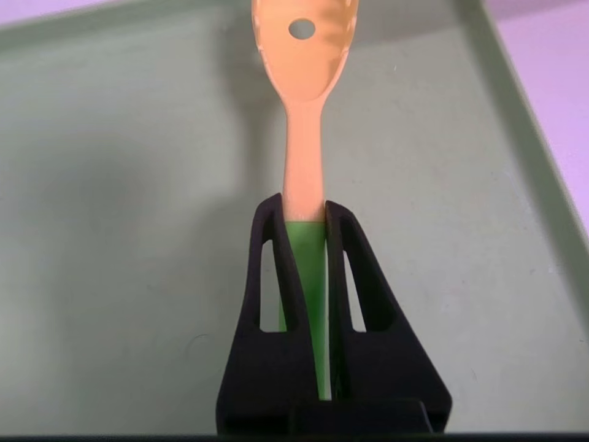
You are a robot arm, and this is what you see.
[request] The yellow-headed utensil at (304, 123): less than 0.06 m from camera?
[reply] no
[request] Compute the norm of the vector from the point at (166, 123) to the point at (211, 315).
[reply] approximately 0.086 m
[request] Does the gap between the lens and the green tray at (65, 185) exceed 0.1 m?
[reply] yes
